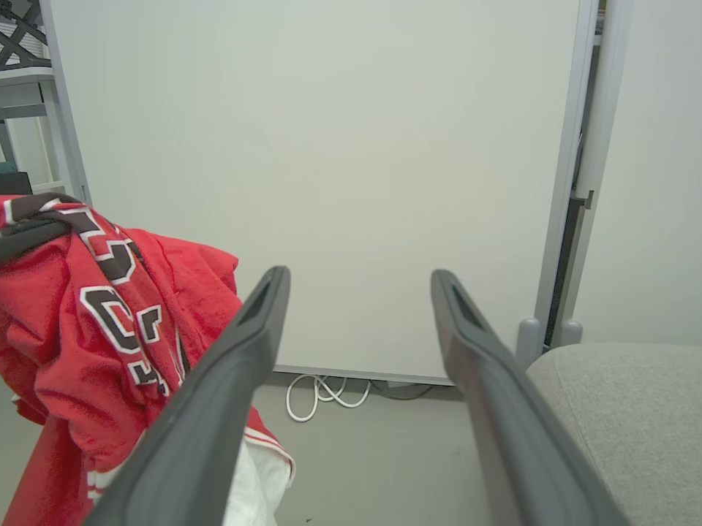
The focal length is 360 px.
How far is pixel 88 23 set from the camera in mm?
675

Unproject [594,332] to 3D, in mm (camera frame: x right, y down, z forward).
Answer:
(499, 142, 710)

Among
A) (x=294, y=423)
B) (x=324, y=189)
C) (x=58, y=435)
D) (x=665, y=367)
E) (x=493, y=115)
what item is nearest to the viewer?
(x=58, y=435)

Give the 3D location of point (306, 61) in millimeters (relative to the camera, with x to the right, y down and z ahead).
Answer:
(-79, -358, 629)

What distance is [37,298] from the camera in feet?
0.581

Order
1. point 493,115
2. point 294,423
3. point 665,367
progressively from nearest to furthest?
point 665,367, point 493,115, point 294,423

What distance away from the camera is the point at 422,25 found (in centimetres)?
57.7

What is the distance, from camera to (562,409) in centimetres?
36.8

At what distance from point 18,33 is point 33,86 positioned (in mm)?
510

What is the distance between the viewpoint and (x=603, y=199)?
2.027 ft

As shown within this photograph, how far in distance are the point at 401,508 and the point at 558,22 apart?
2.783 feet

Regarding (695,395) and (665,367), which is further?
(665,367)

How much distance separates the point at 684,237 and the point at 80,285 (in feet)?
2.822

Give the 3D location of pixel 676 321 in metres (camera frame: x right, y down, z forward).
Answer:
(0.645, 0.116, 0.668)

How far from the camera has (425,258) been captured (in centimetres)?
71.8

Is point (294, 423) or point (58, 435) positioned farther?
point (294, 423)

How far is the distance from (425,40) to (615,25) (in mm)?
296

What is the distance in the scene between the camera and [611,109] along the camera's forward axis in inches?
22.26

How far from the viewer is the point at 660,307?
0.666 metres

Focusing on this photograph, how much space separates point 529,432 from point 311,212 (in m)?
0.690

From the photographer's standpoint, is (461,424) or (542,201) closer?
(542,201)

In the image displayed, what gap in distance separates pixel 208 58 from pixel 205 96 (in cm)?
6.8

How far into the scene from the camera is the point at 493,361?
2.83 inches
